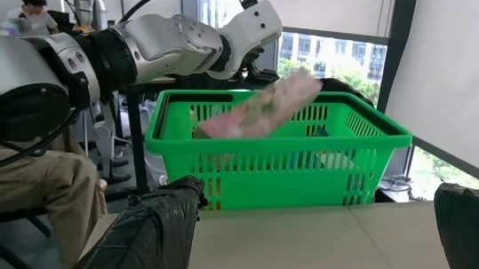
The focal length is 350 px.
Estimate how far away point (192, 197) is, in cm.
9.4
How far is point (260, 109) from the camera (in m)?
0.545
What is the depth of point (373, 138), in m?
0.534
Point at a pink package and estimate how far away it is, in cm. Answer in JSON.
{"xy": [259, 107], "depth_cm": 54.4}
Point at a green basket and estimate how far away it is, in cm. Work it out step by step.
Location: (275, 162)
Opposite edges: (147, 150), (395, 150)
Apparent size = 395 - 147 = 248 px
Real size ≈ 36.7 cm
Depth = focal length · real size / apparent size = 350 · 36.7 / 248 = 51.8 cm
